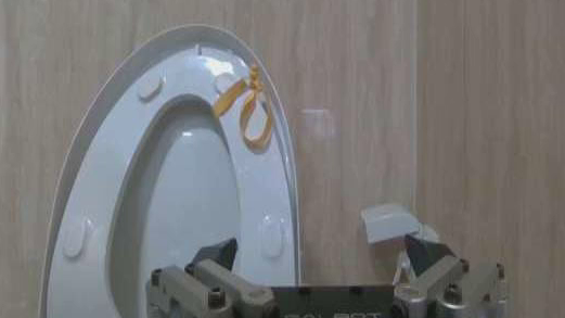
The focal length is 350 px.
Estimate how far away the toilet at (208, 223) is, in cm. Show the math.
True size: about 38.5 cm
Edge pixels: (55, 201), (297, 237)
Apparent size = sqrt((297 - 55)^2 + (237 - 201)^2) = 245 px
Depth = focal length * true size / apparent size = 350 * 38.5 / 245 = 55.0 cm
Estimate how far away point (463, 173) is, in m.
0.61
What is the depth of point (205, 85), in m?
0.60
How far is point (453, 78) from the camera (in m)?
0.66
